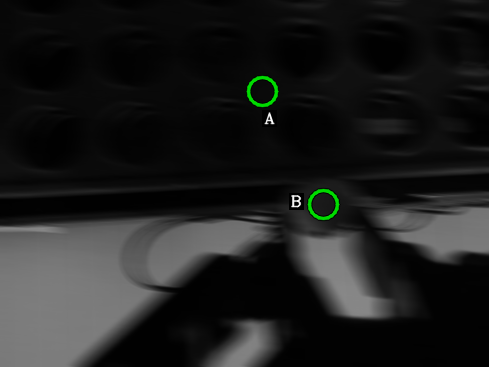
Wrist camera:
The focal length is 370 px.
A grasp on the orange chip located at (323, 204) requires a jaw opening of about 3.1 centimeters.
